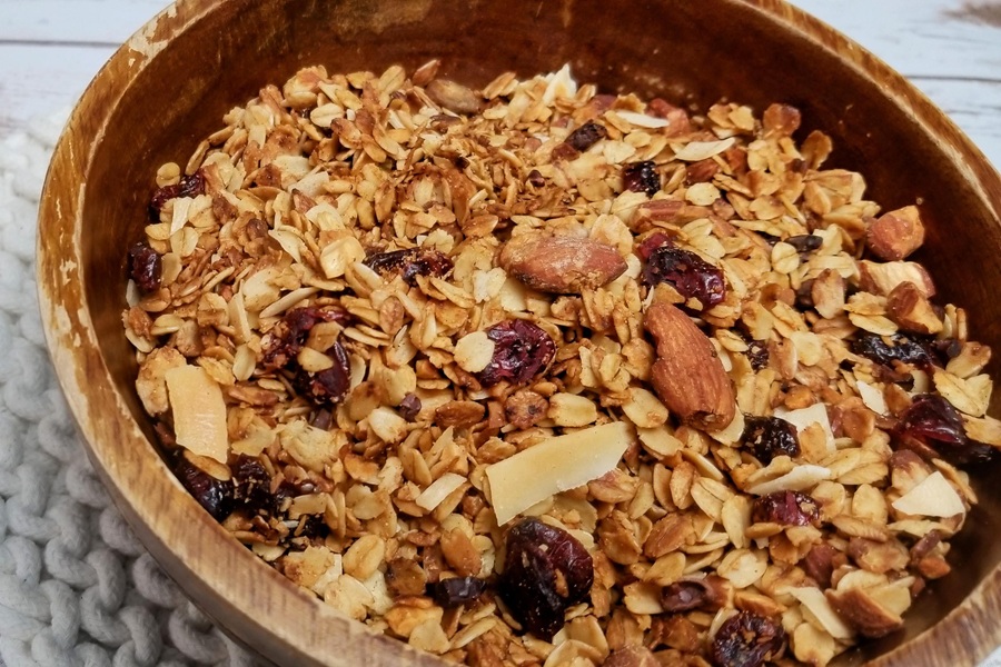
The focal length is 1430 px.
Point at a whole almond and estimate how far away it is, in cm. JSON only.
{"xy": [689, 369], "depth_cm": 22.7}
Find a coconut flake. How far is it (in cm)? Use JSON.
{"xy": [555, 467], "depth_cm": 22.2}
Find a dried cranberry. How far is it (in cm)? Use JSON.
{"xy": [544, 576], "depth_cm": 21.2}
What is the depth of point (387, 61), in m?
0.278
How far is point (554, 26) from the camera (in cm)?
27.9
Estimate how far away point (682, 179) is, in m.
0.265
